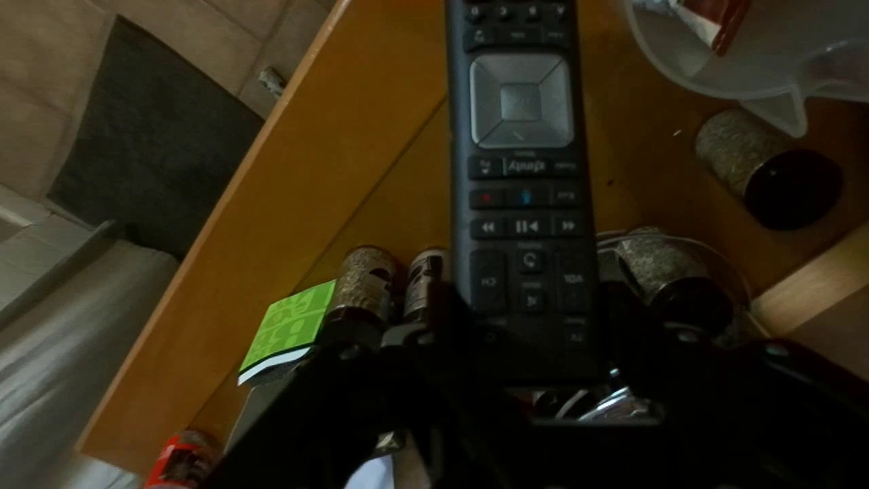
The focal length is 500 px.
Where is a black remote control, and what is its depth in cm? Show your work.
Position in the image: (523, 225)
Endpoints: (452, 194), (589, 187)
Span in pixels = √((589 − 452)² + (194 − 187)²) = 137 px
Real span ≈ 4.5 cm
Depth = focal length × real span ÷ span in pixels = 500 × 4.5 ÷ 137 = 16.4 cm
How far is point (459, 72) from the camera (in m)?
0.170
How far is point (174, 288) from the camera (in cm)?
43.3
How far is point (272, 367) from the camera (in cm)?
35.4
